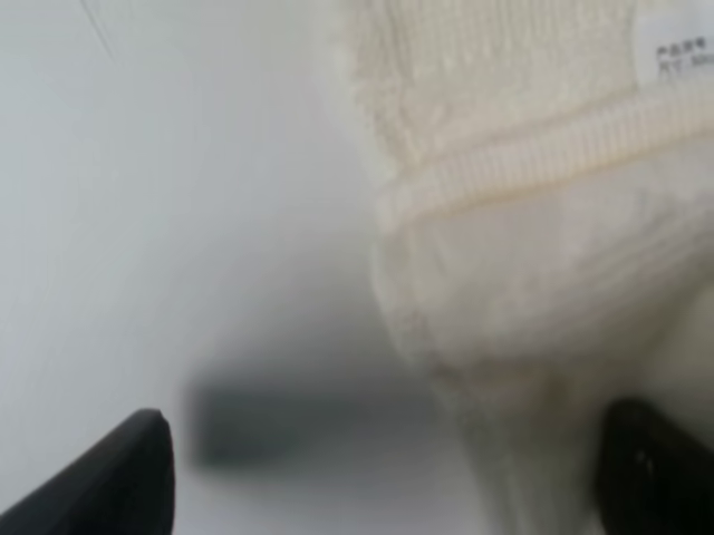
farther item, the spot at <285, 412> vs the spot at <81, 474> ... spot at <285, 412>
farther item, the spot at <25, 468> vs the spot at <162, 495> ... spot at <25, 468>
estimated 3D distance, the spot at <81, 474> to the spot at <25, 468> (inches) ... 2
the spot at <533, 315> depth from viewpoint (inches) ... 4
